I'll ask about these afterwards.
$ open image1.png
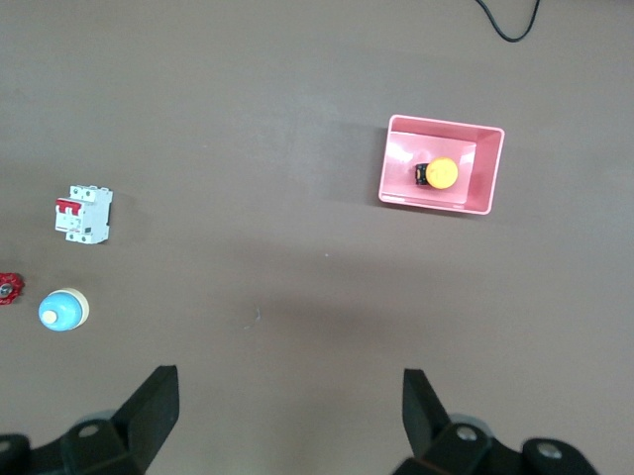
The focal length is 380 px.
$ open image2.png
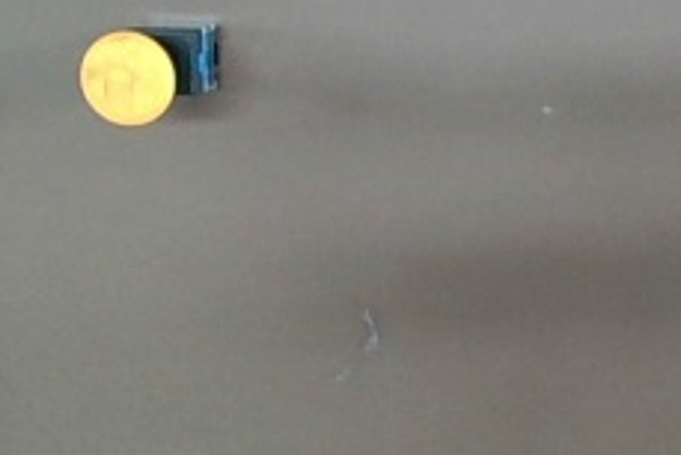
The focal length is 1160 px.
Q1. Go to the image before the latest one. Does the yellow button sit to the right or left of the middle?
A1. right

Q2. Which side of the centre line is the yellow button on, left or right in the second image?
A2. left

